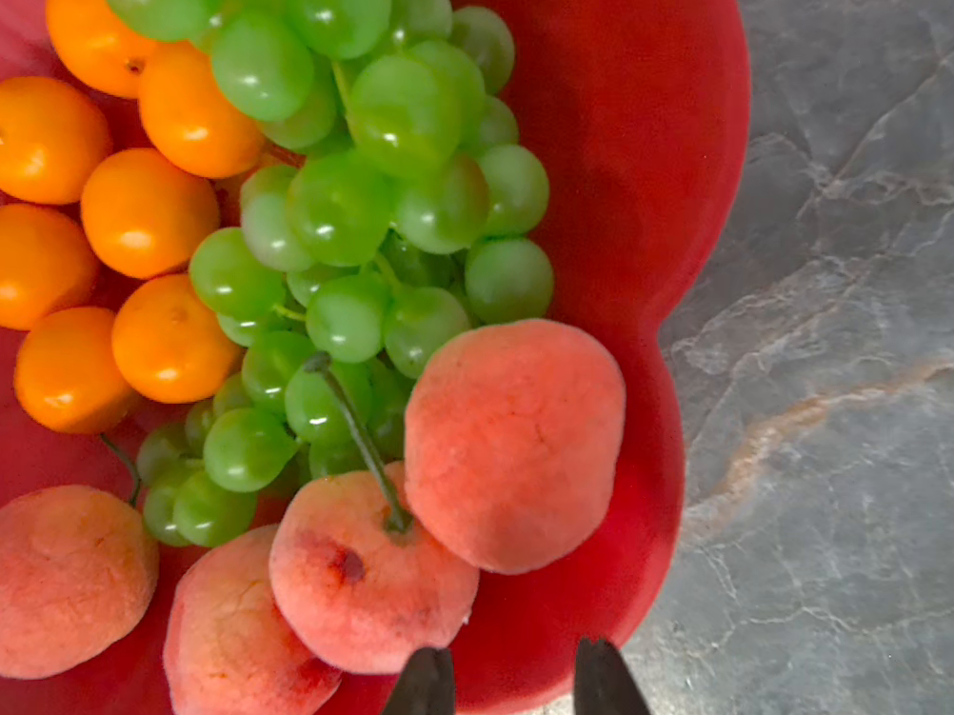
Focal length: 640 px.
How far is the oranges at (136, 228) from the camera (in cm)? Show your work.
Real span ≈ 3.0 cm
Edges: (113, 269), (174, 165)
Span in pixels = √((174 − 113)² + (269 − 165)²) = 121 px
Depth = focal length × real span / span in pixels = 640 × 3.0 / 121 = 15.9 cm
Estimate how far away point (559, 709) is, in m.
0.176
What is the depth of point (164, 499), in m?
0.162
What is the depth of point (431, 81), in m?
0.103
